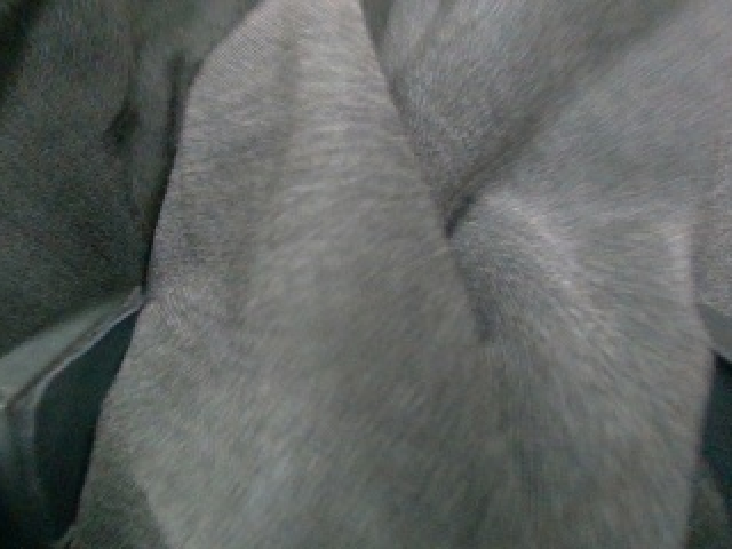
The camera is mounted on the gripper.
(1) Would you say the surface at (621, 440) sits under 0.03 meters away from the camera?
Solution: No
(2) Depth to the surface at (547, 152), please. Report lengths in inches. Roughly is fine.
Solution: 4 inches
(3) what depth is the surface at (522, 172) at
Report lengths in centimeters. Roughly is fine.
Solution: 10 centimeters
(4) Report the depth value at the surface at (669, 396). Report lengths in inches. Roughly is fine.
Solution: 3 inches
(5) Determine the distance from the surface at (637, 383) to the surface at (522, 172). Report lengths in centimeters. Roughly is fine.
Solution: 5 centimeters
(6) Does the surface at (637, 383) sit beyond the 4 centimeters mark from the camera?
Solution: Yes
